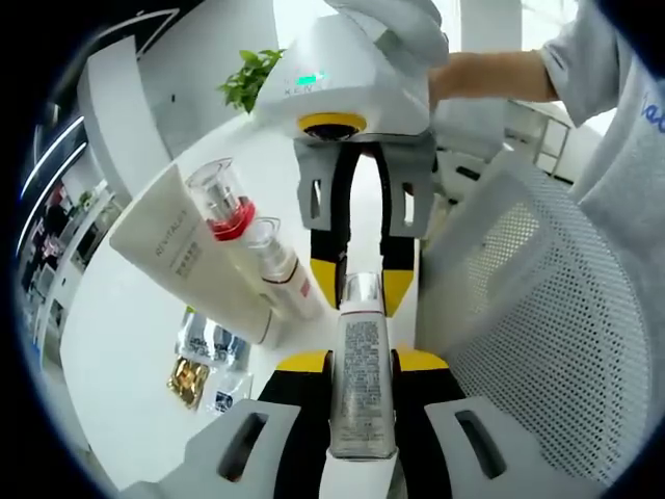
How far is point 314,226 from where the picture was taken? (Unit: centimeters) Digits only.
14.7
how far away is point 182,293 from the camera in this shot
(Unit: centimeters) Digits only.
9.8
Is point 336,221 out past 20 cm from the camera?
no
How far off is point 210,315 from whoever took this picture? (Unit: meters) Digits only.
0.123
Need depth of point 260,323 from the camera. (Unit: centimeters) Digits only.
17.1
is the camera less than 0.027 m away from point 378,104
no
